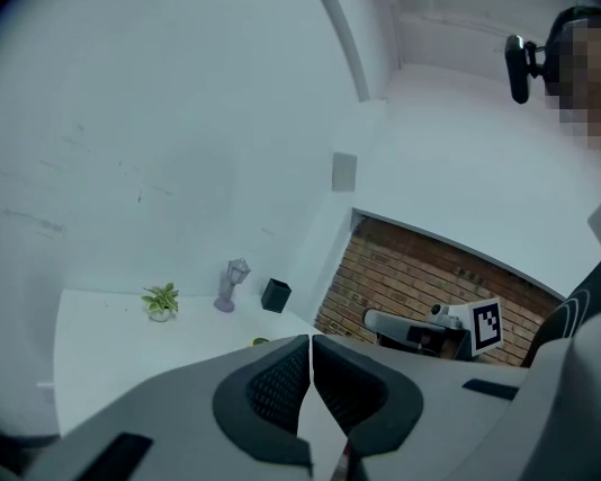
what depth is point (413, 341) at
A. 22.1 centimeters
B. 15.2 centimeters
B. 15.2 centimeters

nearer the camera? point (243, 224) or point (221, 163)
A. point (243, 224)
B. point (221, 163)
B. point (221, 163)

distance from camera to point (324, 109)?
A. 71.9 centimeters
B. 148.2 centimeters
A. 71.9 centimeters

